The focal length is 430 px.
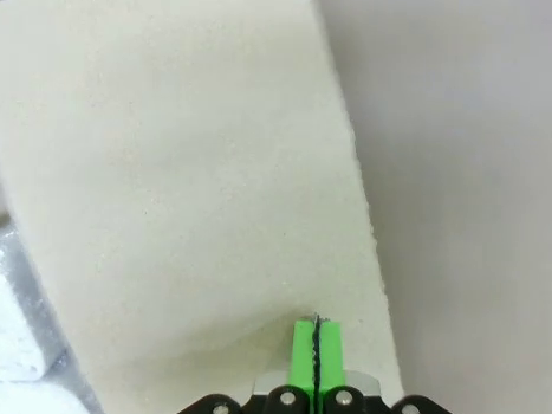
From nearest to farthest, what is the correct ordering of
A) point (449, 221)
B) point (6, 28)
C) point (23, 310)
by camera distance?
point (6, 28)
point (23, 310)
point (449, 221)

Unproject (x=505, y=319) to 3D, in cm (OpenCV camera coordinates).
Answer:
(13.5, 6.5, 22.2)

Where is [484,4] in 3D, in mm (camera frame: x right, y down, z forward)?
(104, -105, 182)

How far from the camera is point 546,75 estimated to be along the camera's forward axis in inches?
7.34

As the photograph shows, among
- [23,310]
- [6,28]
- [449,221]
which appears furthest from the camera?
[449,221]

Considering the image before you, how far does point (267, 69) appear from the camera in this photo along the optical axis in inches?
5.14

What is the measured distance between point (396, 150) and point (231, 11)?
0.115 m

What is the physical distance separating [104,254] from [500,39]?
0.670 ft

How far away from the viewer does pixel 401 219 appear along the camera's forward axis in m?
0.215

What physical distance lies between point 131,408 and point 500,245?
0.200 m

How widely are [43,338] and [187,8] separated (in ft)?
0.545

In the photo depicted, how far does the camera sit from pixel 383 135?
0.674ft

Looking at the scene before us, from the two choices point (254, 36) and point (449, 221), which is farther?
point (449, 221)

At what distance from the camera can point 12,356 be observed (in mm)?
183

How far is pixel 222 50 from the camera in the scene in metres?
0.128

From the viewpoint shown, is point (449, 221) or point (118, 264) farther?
point (449, 221)

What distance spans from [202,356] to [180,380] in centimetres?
1.5

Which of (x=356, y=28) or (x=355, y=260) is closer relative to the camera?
(x=355, y=260)

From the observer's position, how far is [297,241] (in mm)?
136

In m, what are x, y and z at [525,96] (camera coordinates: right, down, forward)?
(0.128, -0.059, 0.191)

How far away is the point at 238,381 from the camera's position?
150 mm

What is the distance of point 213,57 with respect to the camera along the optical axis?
0.420 feet

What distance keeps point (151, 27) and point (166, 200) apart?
0.055 m
